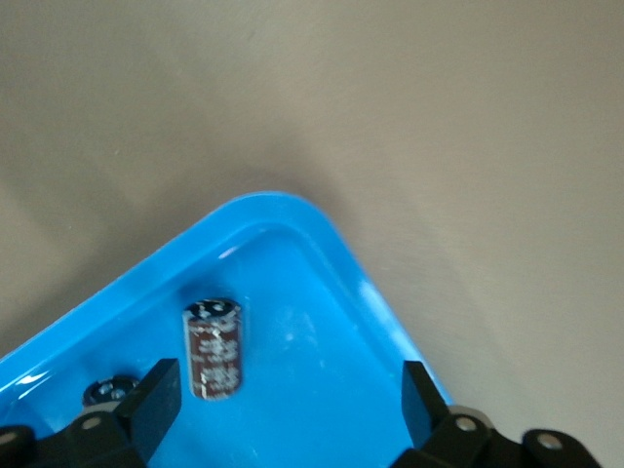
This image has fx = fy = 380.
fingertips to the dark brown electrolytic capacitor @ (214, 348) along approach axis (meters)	0.029
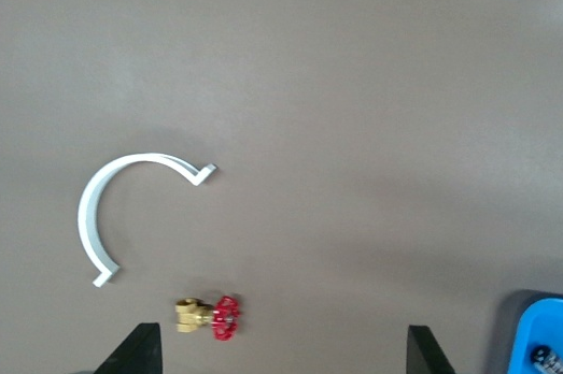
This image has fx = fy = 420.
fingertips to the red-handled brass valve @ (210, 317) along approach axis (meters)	0.326
